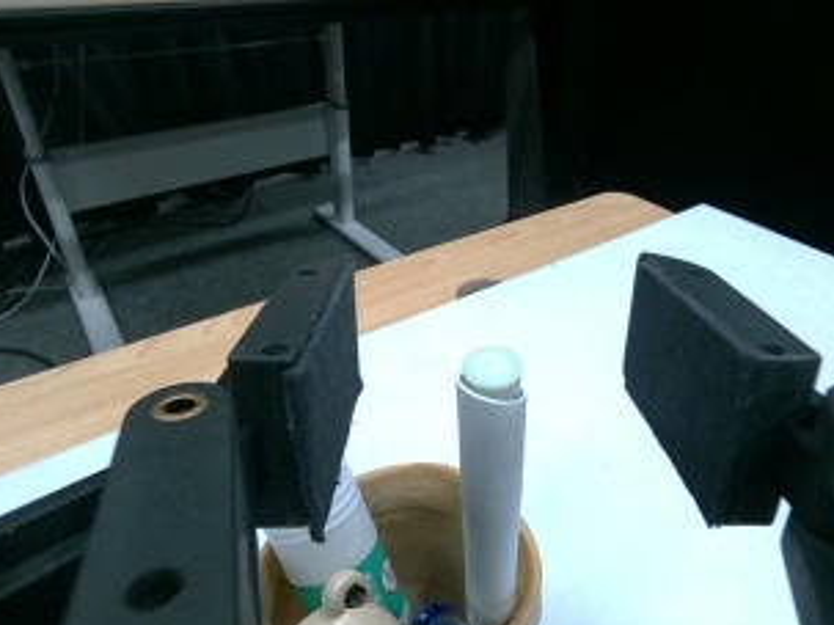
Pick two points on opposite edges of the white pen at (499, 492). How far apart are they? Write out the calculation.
True span ≈ 1.1 cm
Endpoints: (463, 492), (521, 492)
Apparent span = 521 - 463 = 58 px
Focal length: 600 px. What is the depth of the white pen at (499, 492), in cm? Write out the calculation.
Depth = focal length * true span / apparent span = 600 * 1.1 / 58 = 11.4 cm
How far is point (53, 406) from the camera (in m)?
0.334
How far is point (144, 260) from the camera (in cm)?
173.6
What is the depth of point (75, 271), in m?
1.461
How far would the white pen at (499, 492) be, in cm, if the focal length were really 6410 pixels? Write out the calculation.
Depth = focal length * true span / apparent span = 6410 * 1.1 / 58 = 121.6 cm
